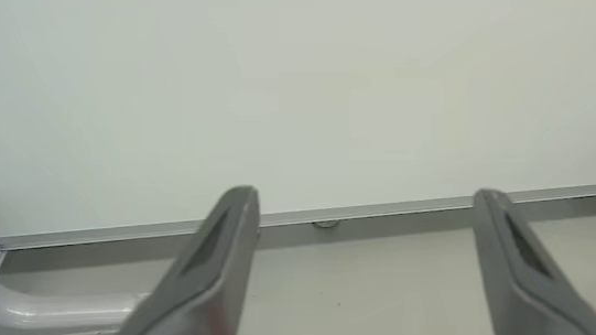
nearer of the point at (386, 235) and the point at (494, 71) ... point at (494, 71)
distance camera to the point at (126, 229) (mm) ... 652
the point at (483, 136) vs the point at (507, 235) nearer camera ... point at (507, 235)
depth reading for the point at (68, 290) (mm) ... 676
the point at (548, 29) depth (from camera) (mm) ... 553
